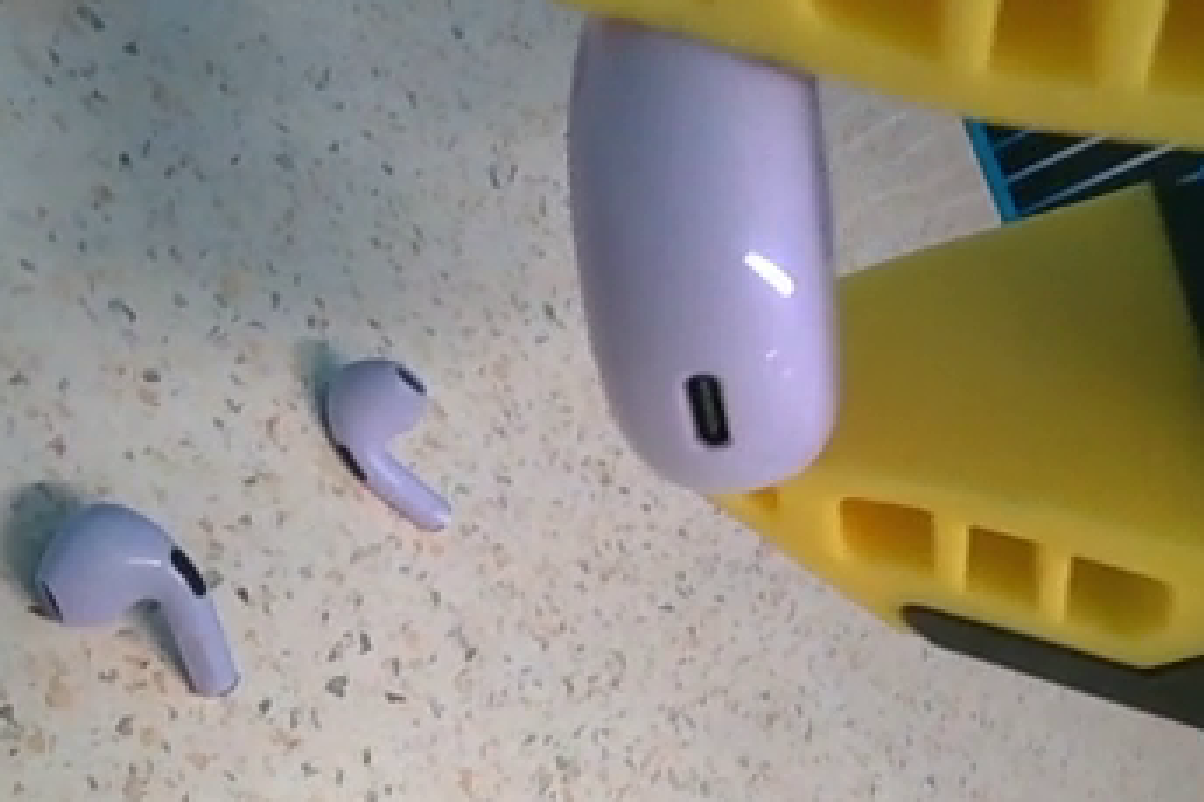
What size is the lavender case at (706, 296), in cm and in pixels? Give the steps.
Actual size: about 3.8 cm
Endpoints: (692, 41), (717, 492)
Size in the image = sqrt((717 - 692)^2 + (492 - 41)^2) = 452 px
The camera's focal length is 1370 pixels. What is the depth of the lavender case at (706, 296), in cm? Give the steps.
Depth = focal length * actual size / size in the image = 1370 * 3.8 / 452 = 11.5 cm
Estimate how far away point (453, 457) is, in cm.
25.3
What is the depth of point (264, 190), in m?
0.236
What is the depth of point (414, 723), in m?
0.221
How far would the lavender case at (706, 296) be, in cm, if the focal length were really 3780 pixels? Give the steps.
Depth = focal length * actual size / size in the image = 3780 * 3.8 / 452 = 31.8 cm
